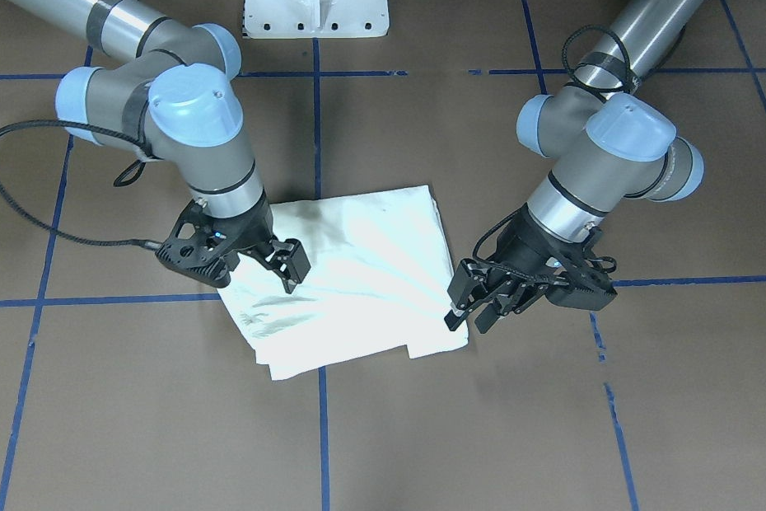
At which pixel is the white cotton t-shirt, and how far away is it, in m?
(380, 264), 0.823 m
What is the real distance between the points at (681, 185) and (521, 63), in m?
0.47
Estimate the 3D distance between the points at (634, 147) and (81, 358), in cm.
73.4
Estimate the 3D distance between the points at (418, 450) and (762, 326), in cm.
54.8
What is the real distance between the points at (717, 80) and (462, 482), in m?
0.84
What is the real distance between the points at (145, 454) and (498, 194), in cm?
63.5
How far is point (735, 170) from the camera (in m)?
0.96
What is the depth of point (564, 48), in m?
1.04
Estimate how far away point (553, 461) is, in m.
0.75
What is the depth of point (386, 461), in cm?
74.6
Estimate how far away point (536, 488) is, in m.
0.73
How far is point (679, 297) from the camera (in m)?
0.85
